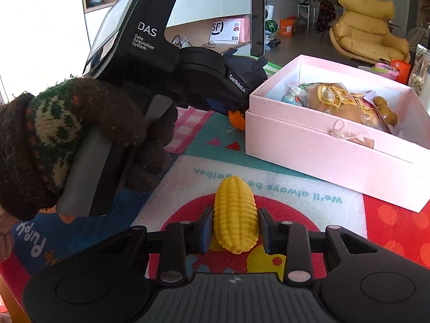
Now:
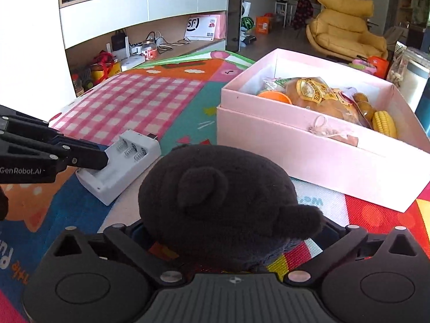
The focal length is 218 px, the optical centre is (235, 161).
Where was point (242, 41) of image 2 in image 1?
[266, 44]
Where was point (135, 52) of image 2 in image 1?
hidden
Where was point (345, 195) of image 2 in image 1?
[363, 195]
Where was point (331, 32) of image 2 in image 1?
[354, 34]
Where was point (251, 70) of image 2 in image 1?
[276, 76]
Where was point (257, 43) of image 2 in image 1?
[281, 46]
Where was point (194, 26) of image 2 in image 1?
[218, 30]
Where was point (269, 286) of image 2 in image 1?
on the gripper
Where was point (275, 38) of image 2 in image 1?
[299, 41]
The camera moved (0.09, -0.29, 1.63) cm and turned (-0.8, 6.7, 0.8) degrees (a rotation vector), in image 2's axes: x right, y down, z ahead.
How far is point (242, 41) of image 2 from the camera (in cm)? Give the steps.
Same point in image 1: (266, 44)
Lens distortion: too large to triangulate
Depth ≈ 261.6 cm
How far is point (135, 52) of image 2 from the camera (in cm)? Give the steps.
Same point in image 1: hidden, so can't triangulate
Depth ≈ 135.5 cm
